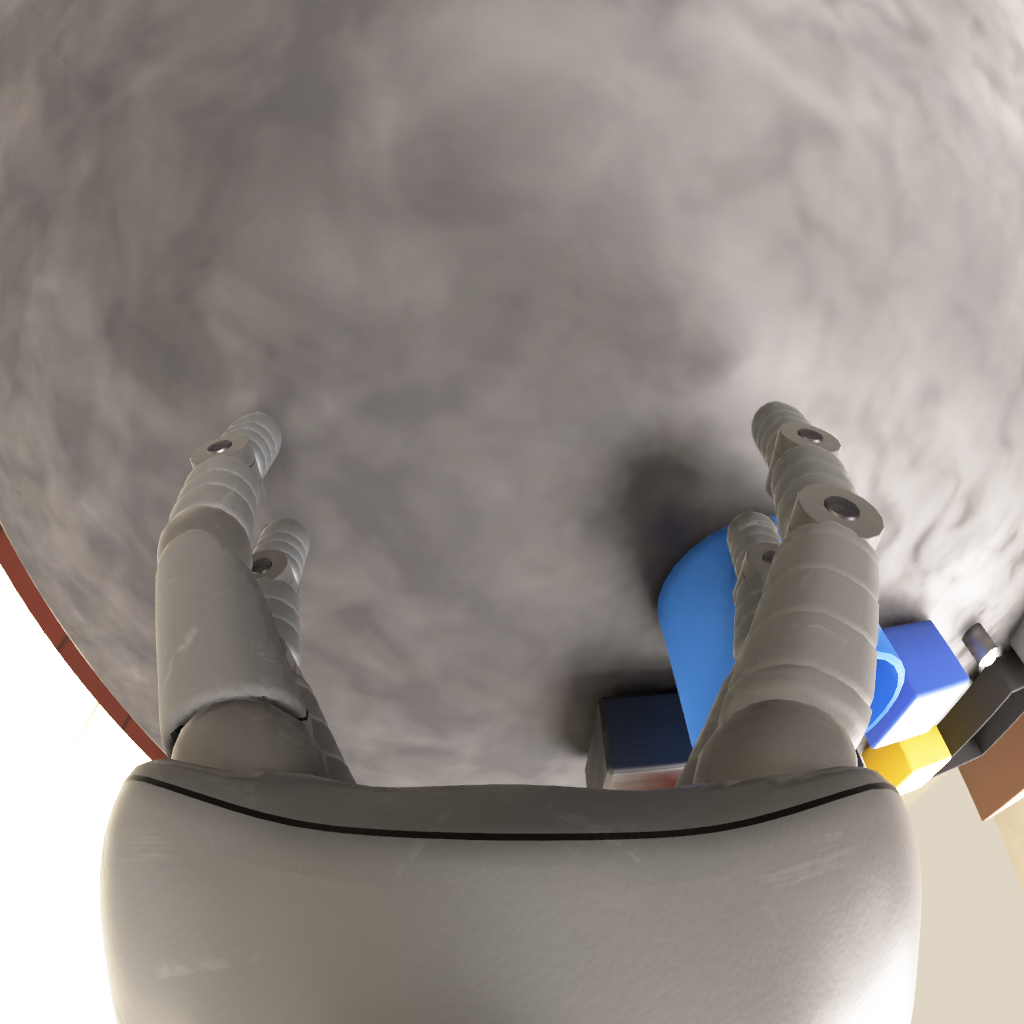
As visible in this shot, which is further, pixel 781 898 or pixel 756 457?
pixel 756 457

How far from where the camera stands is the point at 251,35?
7.9 cm

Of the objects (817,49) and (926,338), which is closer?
(817,49)

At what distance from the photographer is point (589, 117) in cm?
10.0

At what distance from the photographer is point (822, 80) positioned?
83mm

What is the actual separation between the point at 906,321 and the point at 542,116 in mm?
138

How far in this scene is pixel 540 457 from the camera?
0.158 metres

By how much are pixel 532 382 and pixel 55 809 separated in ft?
1.341

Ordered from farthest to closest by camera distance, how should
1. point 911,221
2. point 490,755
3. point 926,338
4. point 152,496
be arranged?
point 490,755 > point 152,496 > point 926,338 > point 911,221

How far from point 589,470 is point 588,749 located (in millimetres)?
186

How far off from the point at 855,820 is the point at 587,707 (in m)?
0.225

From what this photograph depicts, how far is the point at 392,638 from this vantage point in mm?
208

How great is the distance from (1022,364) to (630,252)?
0.193m

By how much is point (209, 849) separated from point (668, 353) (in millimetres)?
151

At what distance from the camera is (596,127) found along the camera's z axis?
101 mm

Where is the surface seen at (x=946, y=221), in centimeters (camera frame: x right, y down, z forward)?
(15.2, -10.2, 10.0)

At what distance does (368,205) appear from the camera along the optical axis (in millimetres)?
114

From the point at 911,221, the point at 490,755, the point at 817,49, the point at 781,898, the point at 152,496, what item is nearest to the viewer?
the point at 781,898

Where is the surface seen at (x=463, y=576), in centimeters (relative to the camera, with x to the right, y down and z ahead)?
(-1.9, 2.5, 18.7)

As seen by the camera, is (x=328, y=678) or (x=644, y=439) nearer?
(x=644, y=439)

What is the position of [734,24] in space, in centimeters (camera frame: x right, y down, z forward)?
(6.3, -13.7, 7.8)

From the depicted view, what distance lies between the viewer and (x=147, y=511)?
17.2 cm

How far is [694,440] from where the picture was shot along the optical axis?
0.154 m
